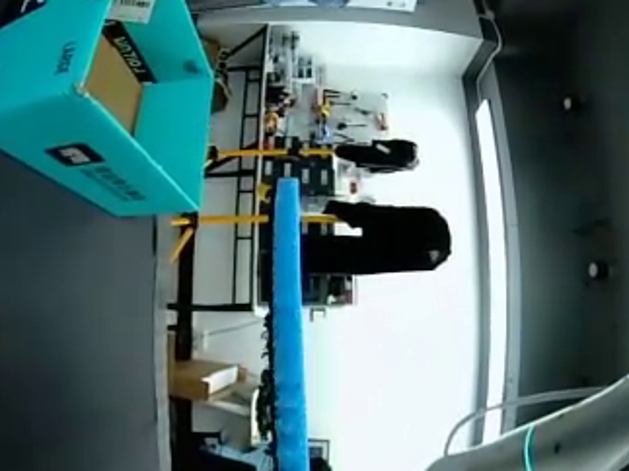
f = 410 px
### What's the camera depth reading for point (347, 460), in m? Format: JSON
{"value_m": 2.83}

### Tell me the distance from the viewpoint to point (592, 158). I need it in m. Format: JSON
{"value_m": 2.81}

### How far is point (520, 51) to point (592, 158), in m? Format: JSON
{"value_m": 1.24}

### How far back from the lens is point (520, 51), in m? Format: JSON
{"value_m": 3.29}

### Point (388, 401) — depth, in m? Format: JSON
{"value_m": 2.95}

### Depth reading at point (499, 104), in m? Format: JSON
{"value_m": 3.21}

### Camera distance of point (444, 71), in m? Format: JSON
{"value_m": 3.68}

